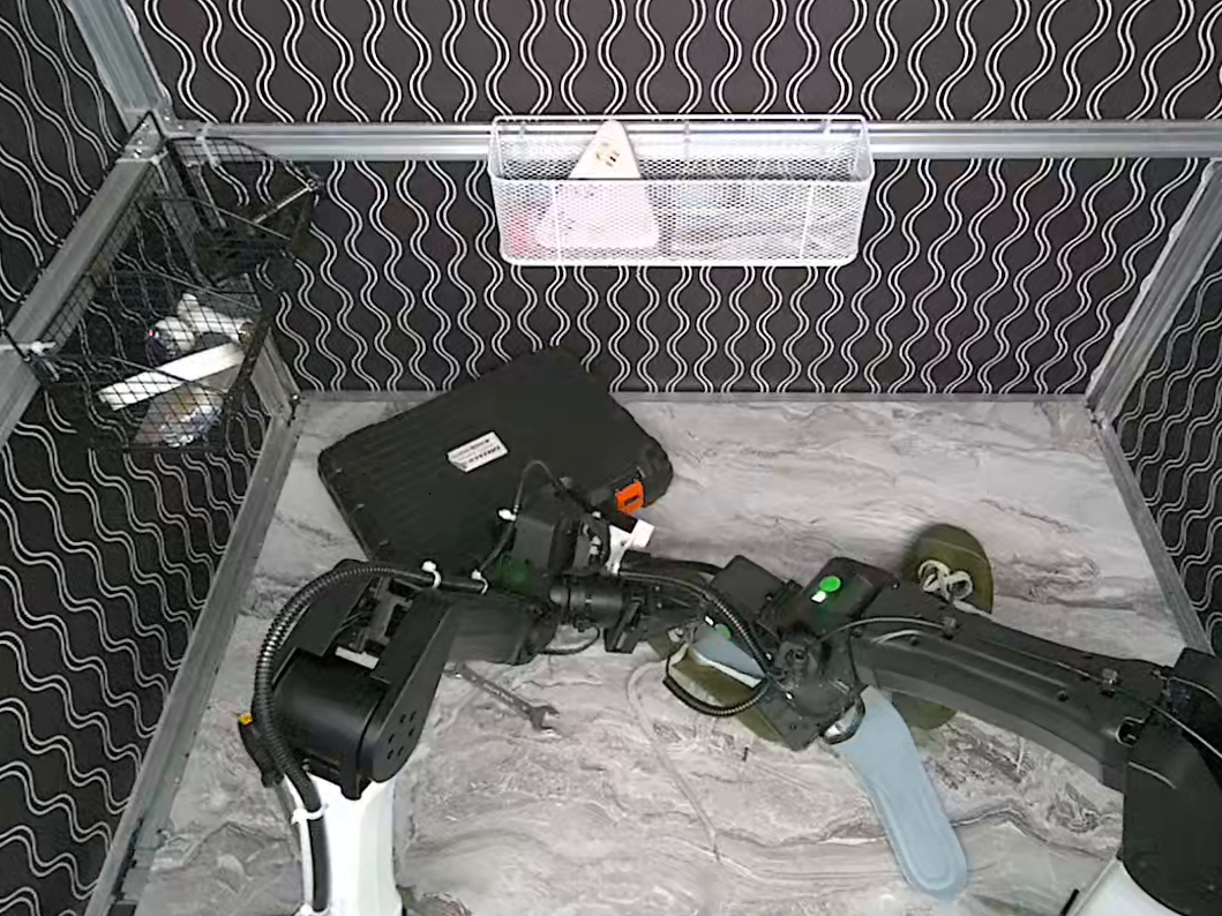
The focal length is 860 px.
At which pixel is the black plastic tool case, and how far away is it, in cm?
(442, 478), 105.8 cm
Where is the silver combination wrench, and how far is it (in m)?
(538, 712), 0.931 m
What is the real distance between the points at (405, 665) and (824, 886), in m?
0.507
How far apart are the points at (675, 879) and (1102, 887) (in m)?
0.392
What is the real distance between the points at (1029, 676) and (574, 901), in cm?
51.4
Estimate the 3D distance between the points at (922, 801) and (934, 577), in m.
0.233
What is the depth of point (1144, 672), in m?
0.487
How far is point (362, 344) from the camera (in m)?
1.213
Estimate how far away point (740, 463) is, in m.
1.168
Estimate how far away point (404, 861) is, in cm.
83.9
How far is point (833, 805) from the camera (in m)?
0.874
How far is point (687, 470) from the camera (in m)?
1.148
